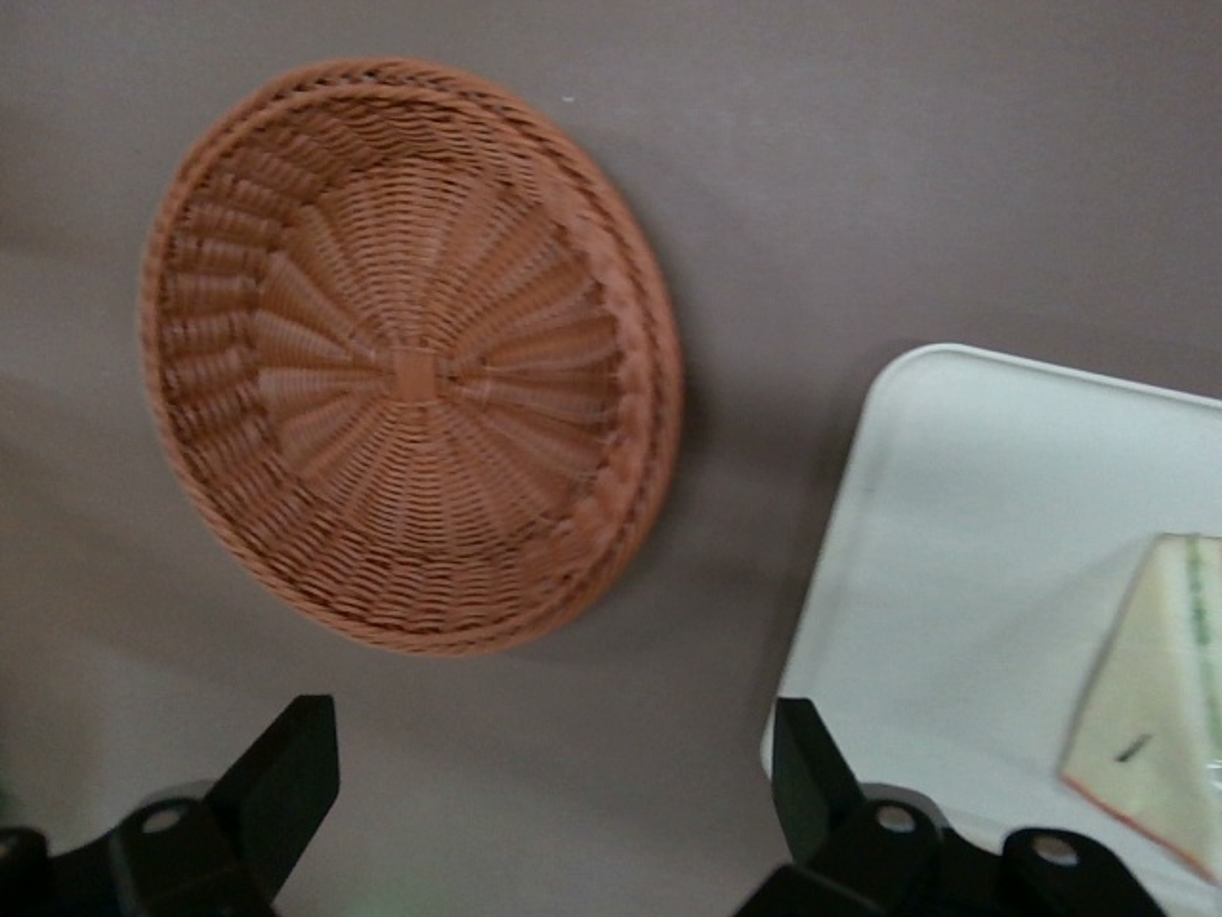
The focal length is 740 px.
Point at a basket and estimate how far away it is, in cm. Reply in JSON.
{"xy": [413, 367], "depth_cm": 40.4}
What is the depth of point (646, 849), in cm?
46.8
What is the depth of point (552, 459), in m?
0.40
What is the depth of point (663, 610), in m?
0.42
